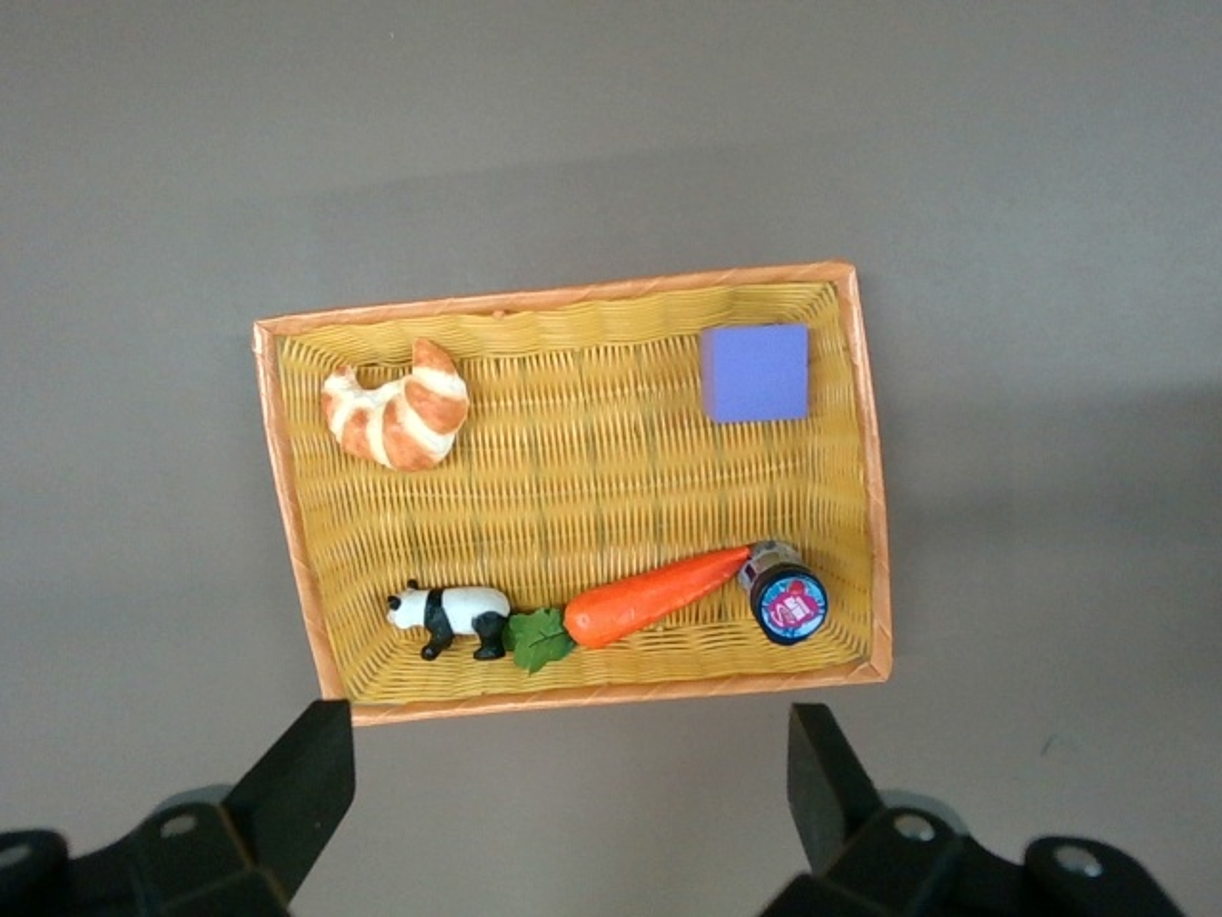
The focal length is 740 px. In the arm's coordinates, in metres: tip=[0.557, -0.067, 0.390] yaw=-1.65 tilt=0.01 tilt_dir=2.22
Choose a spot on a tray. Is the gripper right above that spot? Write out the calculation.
Tray: pixel (587, 476)
Spot straight below the gripper: (609, 500)
Offset right in the picture ≈ -0.016 m
Offset up in the picture ≈ 0.018 m
Picture right, in the arm's axes = (cos(yaw), sin(yaw)) = (cos(-1.65), sin(-1.65)) = (-0.079, -0.997)
Picture up, in the arm's axes = (-sin(yaw), cos(yaw)) = (0.997, -0.079)
Move = offset right × picture right + offset up × picture up = -0.016 × (-0.079, -0.997) + 0.018 × (0.997, -0.079) = (0.019, 0.015) m
Target = tip + move = (0.557, -0.067) + (0.019, 0.015) = (0.576, -0.052) m
Length of the move = √(0.019² + 0.015²) = 0.024 m
Lined up (within 0.02 m)? 0.024 ≥ 0.02, so no
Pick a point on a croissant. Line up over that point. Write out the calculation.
Croissant: pixel (401, 425)
Spot straight below the gripper: (609, 500)
Offset right in the picture ≈ -0.137 m
Offset up in the picture ≈ 0.060 m
Picture right, in the arm's axes = (cos(yaw), sin(yaw)) = (cos(-1.65), sin(-1.65)) = (-0.079, -0.997)
Picture up, in the arm's axes = (-sin(yaw), cos(yaw)) = (0.997, -0.079)
Move = offset right × picture right + offset up × picture up = -0.137 × (-0.079, -0.997) + 0.060 × (0.997, -0.079) = (0.071, 0.132) m
Target = tip + move = (0.557, -0.067) + (0.071, 0.132) = (0.628, 0.065) m
Length of the move = √(0.071² + 0.132²) = 0.150 m
Lined up before moving (within 0.02 m)? 0.150 ≥ 0.02, so no
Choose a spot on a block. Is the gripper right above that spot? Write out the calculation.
Block: pixel (753, 363)
Spot straight below the gripper: (609, 500)
Offset right in the picture ≈ 0.095 m
Offset up in the picture ≈ 0.097 m
Picture right, in the arm's axes = (cos(yaw), sin(yaw)) = (cos(-1.65), sin(-1.65)) = (-0.079, -0.997)
Picture up, in the arm's axes = (-sin(yaw), cos(yaw)) = (0.997, -0.079)
Move = offset right × picture right + offset up × picture up = 0.095 × (-0.079, -0.997) + 0.097 × (0.997, -0.079) = (0.089, -0.102) m
Target = tip + move = (0.557, -0.067) + (0.089, -0.102) = (0.646, -0.169) m
Length of the move = √(0.089² + (-0.102)²) = 0.135 m
Lined up (within 0.02 m)? 0.135 ≥ 0.02, so no
